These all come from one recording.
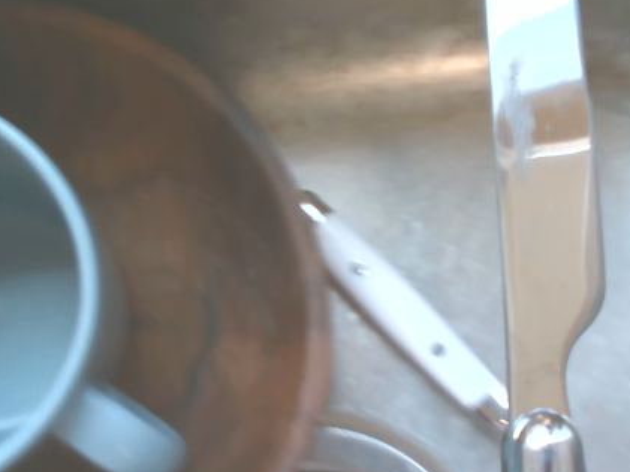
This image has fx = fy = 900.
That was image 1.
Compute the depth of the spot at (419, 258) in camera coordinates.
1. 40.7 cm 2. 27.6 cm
2
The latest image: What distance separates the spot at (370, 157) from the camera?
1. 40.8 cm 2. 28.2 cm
2
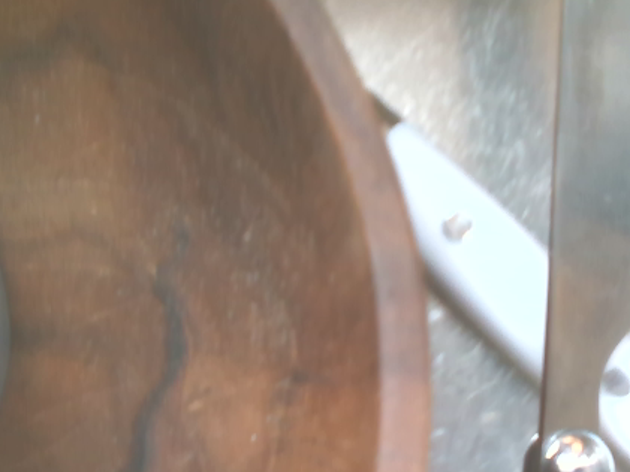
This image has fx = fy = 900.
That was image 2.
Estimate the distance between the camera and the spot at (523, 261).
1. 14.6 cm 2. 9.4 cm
1
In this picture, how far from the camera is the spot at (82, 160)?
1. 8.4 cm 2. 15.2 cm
2
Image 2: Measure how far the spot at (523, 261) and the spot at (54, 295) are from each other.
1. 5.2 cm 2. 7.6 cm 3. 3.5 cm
2
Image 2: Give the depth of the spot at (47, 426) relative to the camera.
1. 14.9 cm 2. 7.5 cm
1
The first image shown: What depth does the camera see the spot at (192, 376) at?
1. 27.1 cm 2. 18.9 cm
1
